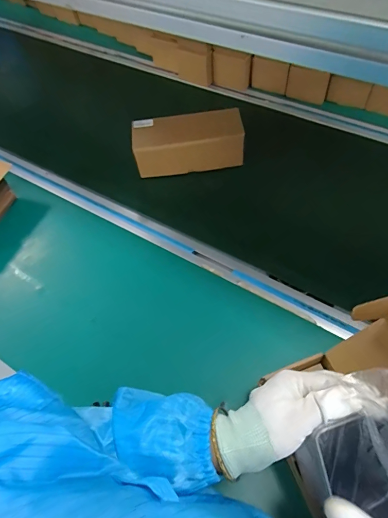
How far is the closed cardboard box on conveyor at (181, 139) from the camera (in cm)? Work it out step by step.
Edge pixels: (132, 150), (244, 136)
Physical size: about 23.7 cm
Size in pixels = sqrt((244 - 132)^2 + (150 - 136)^2) = 113 px
Focal length: about 350 px
Depth = focal length * physical size / size in pixels = 350 * 23.7 / 113 = 73.4 cm
